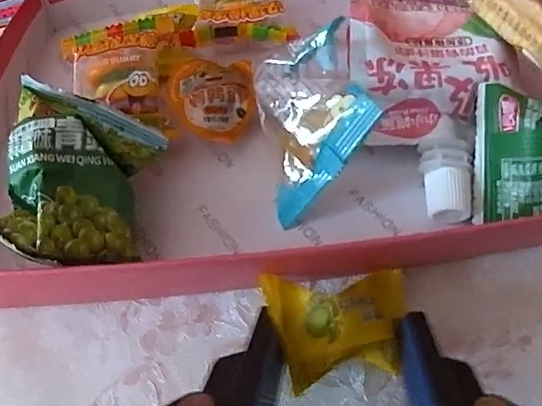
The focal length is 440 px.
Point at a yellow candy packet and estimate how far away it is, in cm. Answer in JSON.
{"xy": [322, 329], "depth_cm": 10.5}
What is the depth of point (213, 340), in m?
0.122
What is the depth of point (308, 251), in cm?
10.6
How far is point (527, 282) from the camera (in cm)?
14.0
